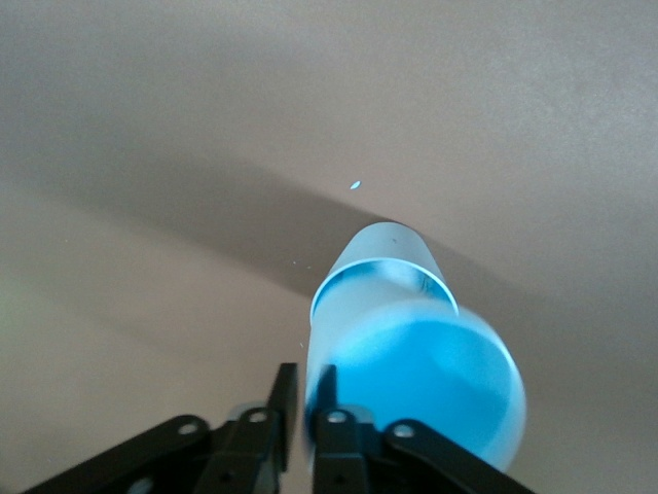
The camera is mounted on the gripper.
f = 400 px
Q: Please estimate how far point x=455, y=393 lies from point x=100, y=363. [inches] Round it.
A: 13 inches
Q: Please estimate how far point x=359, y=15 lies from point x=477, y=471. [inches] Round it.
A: 9 inches
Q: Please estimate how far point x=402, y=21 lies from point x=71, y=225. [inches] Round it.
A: 11 inches
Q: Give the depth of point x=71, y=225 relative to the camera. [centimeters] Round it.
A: 31 centimeters
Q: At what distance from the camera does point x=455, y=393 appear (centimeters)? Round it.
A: 17 centimeters
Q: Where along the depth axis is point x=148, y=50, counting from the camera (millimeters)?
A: 247 millimeters
